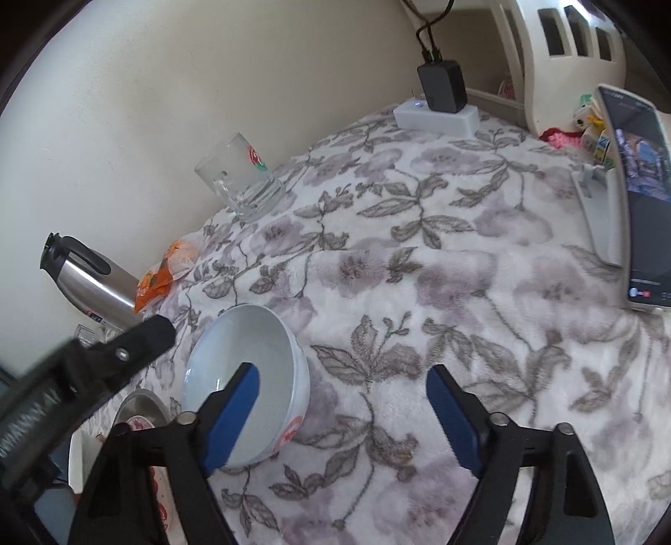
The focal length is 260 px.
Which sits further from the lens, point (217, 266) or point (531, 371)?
point (217, 266)
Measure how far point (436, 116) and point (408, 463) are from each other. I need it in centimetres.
35.4 cm
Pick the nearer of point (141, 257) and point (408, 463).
point (408, 463)
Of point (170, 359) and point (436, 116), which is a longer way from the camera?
point (170, 359)
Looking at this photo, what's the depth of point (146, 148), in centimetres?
32.2 cm
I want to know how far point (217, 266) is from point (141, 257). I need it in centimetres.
34.9 cm
